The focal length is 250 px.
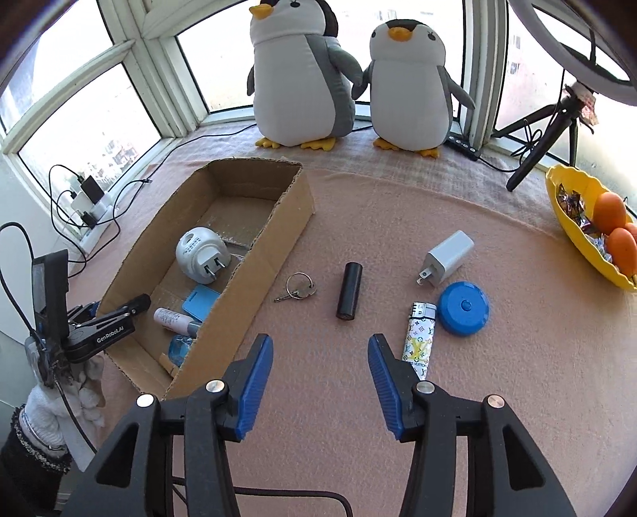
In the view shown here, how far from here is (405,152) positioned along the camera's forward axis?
325mm

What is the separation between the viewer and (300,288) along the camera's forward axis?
0.237m

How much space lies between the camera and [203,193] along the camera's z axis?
304 millimetres

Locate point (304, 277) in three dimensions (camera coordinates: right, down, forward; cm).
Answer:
(-1.5, 0.1, 24.3)

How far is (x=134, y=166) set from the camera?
1.574 ft

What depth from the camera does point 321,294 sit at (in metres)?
0.231

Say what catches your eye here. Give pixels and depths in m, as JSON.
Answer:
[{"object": "pale pink tube-shaped bottle", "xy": [173, 318], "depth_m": 0.213}, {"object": "open brown cardboard box", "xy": [255, 278], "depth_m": 0.206}, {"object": "black cylinder", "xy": [349, 290], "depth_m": 0.213}, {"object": "round blue plastic disc", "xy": [464, 308], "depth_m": 0.185}, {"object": "flat light-blue plastic stand", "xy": [199, 302], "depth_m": 0.236}, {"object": "white wall charger", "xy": [450, 255], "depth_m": 0.190}]

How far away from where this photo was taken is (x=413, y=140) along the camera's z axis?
0.981 ft

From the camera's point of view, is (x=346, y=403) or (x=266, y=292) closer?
(x=346, y=403)

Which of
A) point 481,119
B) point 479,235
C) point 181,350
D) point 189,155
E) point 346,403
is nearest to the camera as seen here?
point 346,403

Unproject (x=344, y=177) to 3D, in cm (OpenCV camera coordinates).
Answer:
(3.3, -13.4, 31.0)

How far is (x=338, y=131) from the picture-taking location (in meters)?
0.340

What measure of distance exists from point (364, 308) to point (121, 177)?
0.690 meters

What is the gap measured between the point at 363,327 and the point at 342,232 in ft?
0.356

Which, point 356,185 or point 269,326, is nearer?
point 269,326

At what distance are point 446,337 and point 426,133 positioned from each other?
27.4 centimetres

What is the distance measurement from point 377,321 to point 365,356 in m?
0.033

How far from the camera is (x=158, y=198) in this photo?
391mm
